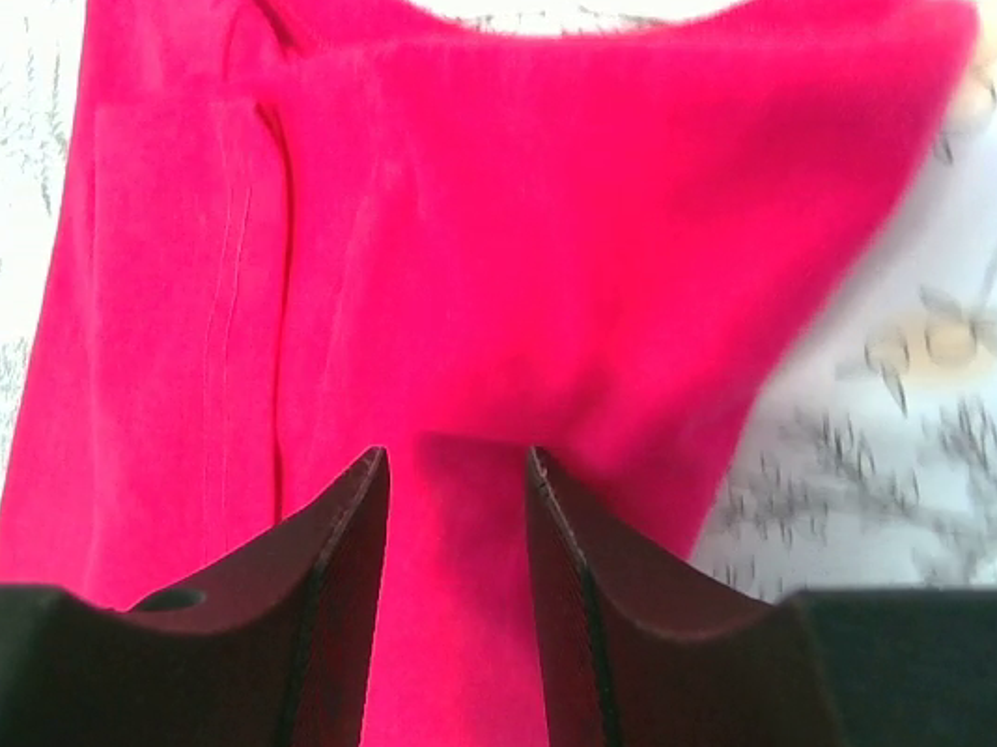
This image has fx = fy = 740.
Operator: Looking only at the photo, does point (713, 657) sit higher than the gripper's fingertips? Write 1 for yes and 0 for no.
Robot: 0
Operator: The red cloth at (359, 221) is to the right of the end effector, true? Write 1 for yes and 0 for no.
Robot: 0
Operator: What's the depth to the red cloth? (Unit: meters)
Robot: 0.172 metres
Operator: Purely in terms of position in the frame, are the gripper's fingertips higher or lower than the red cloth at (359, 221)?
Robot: lower
